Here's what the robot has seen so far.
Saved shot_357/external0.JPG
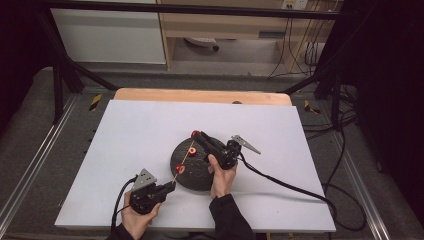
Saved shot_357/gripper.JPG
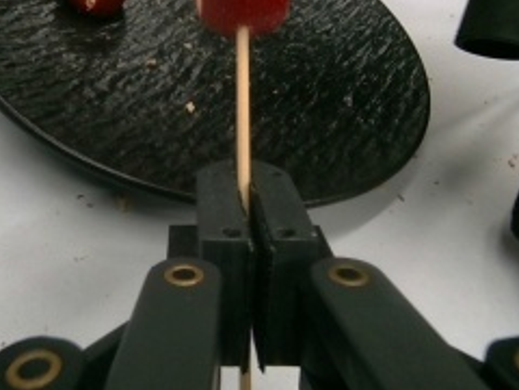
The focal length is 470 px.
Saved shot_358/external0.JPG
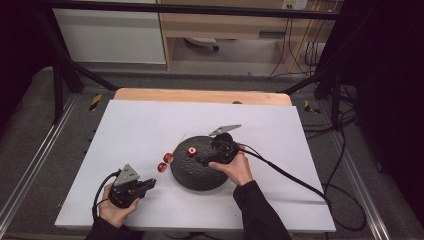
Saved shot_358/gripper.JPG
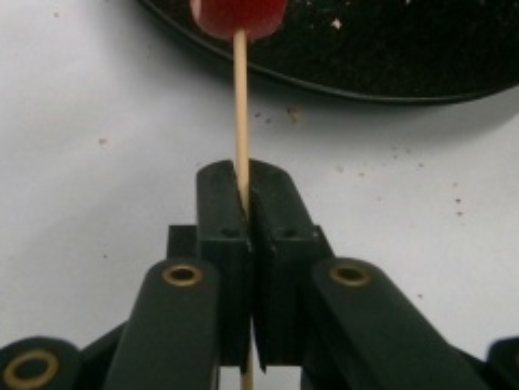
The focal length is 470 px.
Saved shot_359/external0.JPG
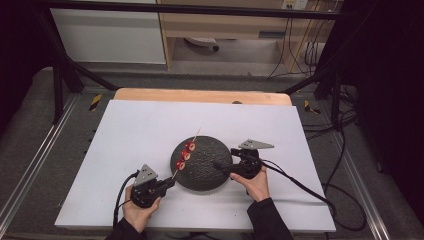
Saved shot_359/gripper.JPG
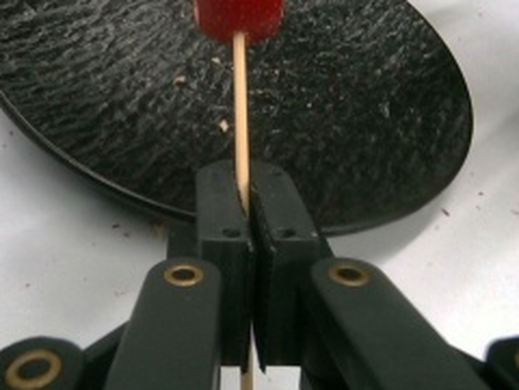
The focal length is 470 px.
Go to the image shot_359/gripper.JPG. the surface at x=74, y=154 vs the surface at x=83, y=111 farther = The surface at x=83, y=111.
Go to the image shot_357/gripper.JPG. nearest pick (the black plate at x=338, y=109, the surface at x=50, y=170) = The surface at x=50, y=170.
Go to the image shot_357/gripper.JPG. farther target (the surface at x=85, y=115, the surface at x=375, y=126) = The surface at x=375, y=126.
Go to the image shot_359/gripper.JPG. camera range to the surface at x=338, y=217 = 15.0 cm.
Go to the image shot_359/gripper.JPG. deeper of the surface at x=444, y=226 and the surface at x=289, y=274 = The surface at x=444, y=226.
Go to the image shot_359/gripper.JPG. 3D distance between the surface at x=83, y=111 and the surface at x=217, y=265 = 9.8 cm.
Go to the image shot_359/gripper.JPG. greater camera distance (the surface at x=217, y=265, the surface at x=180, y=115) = The surface at x=180, y=115.
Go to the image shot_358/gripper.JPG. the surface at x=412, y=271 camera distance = 15.6 cm.
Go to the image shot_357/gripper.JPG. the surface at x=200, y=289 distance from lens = 6.7 cm.
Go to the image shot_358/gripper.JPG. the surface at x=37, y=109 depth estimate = 15.7 cm.
